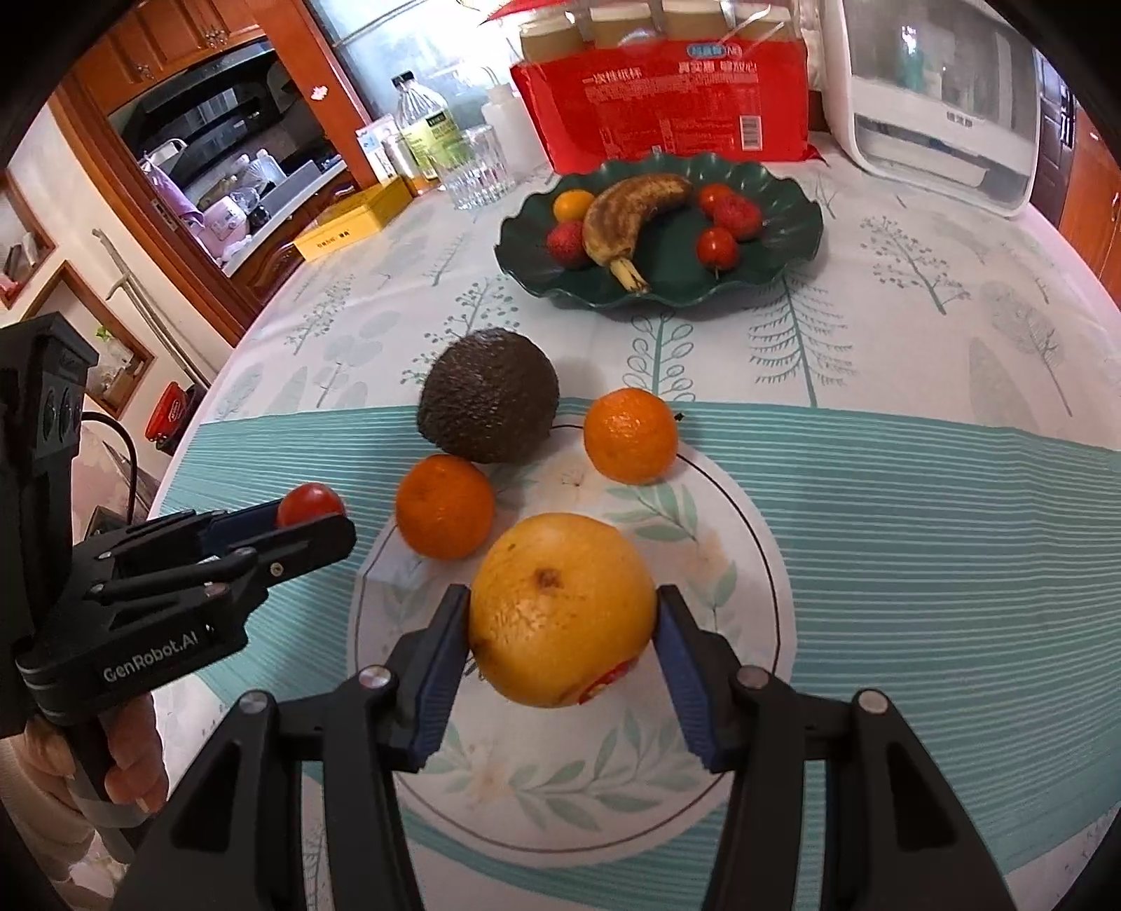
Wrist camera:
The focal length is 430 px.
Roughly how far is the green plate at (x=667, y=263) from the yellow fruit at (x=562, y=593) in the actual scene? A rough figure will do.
24 cm
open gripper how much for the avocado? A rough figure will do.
6 cm
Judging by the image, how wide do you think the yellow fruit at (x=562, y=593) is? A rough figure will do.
5 cm
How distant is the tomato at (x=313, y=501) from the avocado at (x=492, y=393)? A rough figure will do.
9 cm
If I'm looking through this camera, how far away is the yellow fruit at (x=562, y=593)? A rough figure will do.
10 cm
